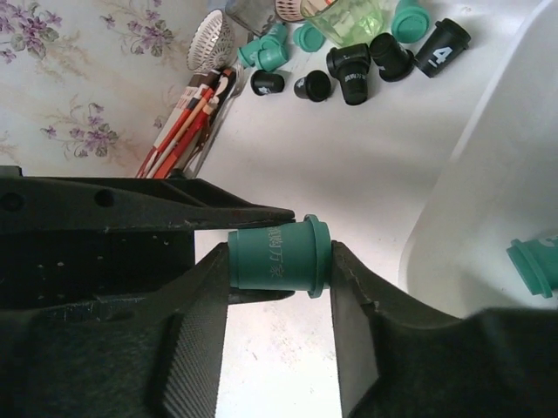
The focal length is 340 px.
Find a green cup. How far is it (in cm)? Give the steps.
Pixel: (534, 257)
Edges: (532, 240), (532, 293)
Apparent span = 293 − 240 = 53 px
Real span ≈ 3.1 cm
Distance = focal length × real span / apparent span = 340 × 3.1 / 53 = 19.9 cm
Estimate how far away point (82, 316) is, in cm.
14.5
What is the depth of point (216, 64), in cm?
58.6
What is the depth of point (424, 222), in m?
0.210
